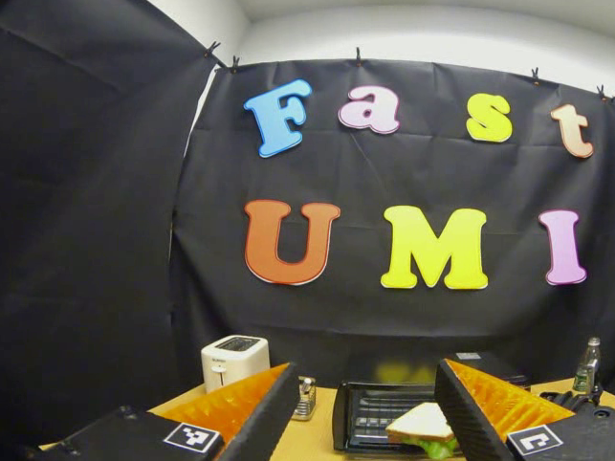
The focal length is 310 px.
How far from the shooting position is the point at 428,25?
118.0cm

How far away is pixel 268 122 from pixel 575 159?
1.157m

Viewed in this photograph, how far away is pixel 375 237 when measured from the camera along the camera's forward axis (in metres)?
0.889

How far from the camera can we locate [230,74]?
46.24 inches

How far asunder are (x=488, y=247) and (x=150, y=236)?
3.440ft

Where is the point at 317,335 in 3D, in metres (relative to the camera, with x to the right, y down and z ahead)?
(0.017, 0.337, 0.828)

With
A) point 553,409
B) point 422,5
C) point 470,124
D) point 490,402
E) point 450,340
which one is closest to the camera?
point 553,409

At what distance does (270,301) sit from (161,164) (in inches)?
24.44

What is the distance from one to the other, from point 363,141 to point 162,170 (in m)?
0.698

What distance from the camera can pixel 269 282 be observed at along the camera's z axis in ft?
2.968

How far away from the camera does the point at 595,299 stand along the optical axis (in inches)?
24.76

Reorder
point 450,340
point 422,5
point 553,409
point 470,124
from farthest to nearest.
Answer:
point 422,5
point 470,124
point 450,340
point 553,409

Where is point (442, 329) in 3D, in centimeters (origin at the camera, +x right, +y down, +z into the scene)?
(36.6, 31.9, 75.3)

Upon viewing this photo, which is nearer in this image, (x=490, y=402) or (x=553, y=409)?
(x=553, y=409)

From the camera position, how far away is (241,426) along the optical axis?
84 millimetres

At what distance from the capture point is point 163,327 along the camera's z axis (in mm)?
866

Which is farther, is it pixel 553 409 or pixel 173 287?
pixel 173 287

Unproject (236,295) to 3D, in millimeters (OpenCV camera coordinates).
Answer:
(-224, 221, 908)

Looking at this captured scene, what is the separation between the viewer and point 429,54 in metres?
1.106

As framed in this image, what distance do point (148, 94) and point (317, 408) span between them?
1.177m

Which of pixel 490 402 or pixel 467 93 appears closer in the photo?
pixel 490 402

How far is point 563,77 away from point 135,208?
185.7 centimetres

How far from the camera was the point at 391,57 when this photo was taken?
111.8cm
